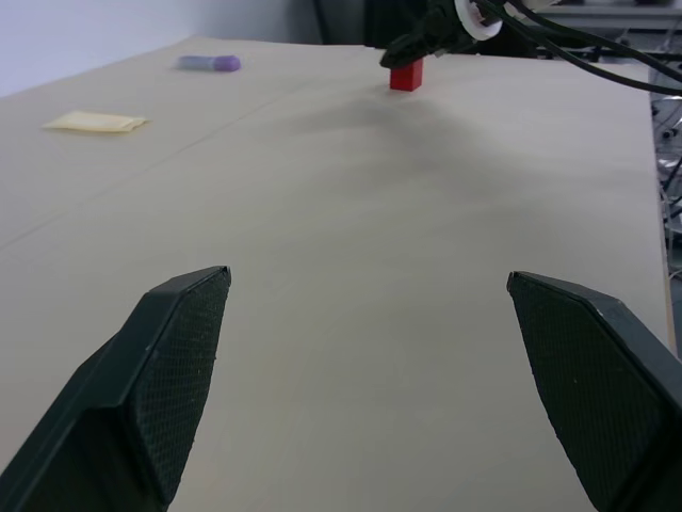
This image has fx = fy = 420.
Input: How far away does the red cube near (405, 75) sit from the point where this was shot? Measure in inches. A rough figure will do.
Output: The range from the camera to the red cube near (405, 75) is 21 in.
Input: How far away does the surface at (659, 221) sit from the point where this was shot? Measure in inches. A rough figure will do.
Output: The range from the camera to the surface at (659, 221) is 11 in.
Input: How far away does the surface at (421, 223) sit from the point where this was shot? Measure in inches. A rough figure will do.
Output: The range from the camera to the surface at (421, 223) is 12 in.
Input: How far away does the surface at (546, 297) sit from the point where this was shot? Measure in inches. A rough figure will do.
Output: The range from the camera to the surface at (546, 297) is 3 in.
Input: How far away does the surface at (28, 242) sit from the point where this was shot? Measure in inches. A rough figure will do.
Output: The range from the camera to the surface at (28, 242) is 13 in.
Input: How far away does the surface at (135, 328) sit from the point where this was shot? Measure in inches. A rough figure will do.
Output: The range from the camera to the surface at (135, 328) is 3 in.
